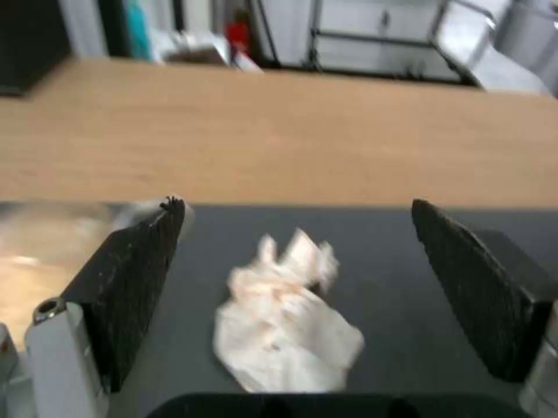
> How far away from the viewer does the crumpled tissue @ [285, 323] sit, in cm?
Roughly 16.9 cm from the viewpoint.
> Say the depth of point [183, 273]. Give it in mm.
Around 207 mm.
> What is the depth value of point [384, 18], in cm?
The camera is 252.9 cm from point [384, 18].
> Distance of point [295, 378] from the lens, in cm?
Looks like 15.6 cm.
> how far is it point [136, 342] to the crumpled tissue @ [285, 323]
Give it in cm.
Looks like 9.7 cm.
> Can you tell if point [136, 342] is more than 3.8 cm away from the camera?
Yes
